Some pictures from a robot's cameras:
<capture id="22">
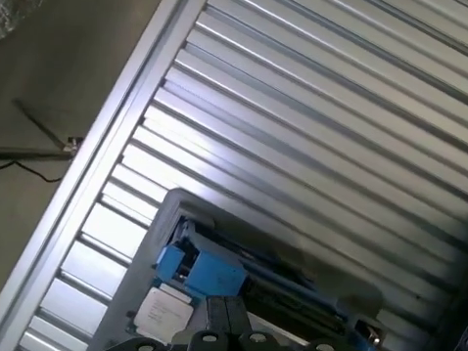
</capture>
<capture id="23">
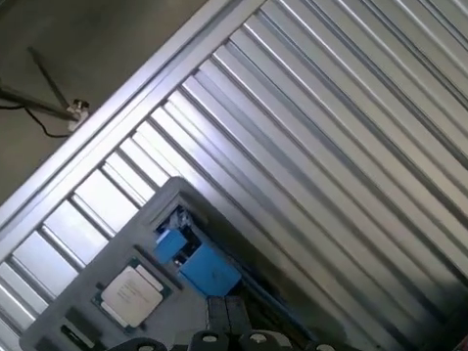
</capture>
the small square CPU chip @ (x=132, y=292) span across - 50 mm
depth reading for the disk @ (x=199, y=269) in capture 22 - 187 mm
